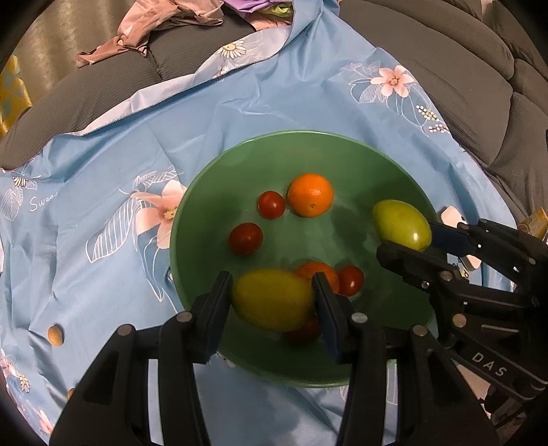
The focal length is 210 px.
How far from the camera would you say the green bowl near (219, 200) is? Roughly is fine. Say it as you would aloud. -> eighteen centimetres
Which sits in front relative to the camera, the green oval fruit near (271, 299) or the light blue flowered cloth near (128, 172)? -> the green oval fruit
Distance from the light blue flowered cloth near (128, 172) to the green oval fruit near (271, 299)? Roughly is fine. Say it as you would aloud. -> thirty centimetres
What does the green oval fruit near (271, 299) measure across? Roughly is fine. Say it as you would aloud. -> four centimetres
